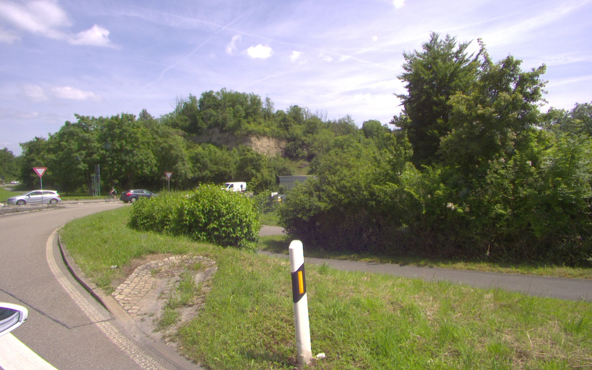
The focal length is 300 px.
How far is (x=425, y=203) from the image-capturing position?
1084 cm

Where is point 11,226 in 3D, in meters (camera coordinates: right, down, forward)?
(-11.99, 1.69, 12.83)

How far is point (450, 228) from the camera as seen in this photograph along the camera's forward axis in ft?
35.3

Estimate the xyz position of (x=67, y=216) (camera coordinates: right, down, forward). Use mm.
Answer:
(-13230, 1751, 17573)

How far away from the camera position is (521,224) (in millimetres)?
9603

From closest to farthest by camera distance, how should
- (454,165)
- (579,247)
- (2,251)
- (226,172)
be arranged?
(2,251)
(579,247)
(454,165)
(226,172)

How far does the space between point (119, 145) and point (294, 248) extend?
43.2 metres

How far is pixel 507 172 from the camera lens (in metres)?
10.3

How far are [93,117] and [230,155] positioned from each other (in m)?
33.1

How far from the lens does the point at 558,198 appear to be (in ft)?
29.2

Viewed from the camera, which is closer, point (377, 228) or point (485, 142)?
point (485, 142)

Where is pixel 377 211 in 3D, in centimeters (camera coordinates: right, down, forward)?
(354, 108, 1311)

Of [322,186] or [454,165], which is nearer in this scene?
[454,165]

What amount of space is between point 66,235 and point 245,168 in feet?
195

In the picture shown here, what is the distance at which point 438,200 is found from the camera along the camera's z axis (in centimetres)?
1089

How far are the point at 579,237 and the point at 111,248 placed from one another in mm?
12229

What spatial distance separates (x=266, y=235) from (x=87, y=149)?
132 feet

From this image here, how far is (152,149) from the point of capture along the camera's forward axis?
2189 inches

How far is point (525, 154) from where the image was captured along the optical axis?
11.0 m

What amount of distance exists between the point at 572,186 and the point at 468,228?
3.14m

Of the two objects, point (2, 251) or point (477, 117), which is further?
point (477, 117)

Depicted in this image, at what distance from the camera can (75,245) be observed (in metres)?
7.45

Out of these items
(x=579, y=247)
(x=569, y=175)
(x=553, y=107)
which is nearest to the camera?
(x=579, y=247)
